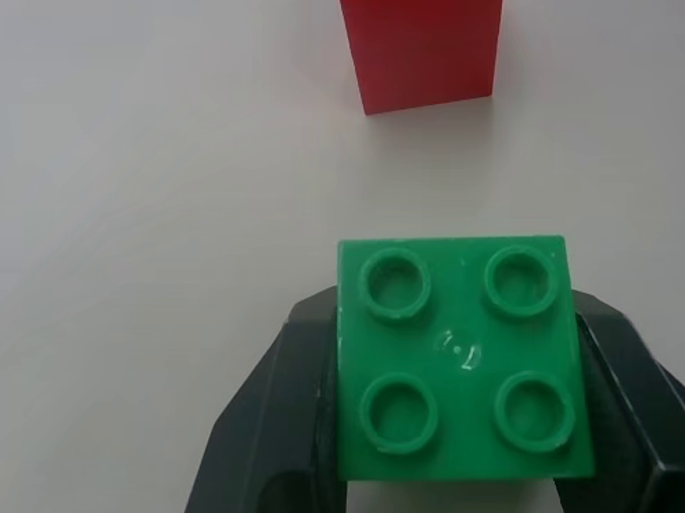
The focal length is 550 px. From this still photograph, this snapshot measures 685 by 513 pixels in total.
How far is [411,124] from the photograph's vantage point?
133 mm

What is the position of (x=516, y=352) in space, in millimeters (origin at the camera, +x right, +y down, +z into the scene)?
(23, 13, 71)

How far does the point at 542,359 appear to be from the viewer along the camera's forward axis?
0.232 feet

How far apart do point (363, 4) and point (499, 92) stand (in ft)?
0.137

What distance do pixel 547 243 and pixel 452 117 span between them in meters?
0.065

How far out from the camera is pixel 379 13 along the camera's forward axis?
11.0cm

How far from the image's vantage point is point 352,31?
114mm

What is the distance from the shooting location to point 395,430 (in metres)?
0.071

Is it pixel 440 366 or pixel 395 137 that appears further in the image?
pixel 395 137

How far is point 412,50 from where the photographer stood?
11.9cm

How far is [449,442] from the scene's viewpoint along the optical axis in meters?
0.069

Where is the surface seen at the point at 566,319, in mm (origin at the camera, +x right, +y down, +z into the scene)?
(30, 9, 72)

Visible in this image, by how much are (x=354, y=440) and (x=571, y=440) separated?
1.09 inches

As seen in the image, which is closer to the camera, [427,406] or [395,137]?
[427,406]

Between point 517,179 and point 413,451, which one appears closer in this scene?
point 413,451

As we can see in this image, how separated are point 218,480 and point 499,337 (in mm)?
39

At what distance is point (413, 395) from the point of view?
0.071 meters

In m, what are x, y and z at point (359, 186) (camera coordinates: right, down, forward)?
(0.004, -0.016, 0.129)

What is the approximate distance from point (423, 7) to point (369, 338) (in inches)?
2.80

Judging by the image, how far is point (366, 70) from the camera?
0.405 ft
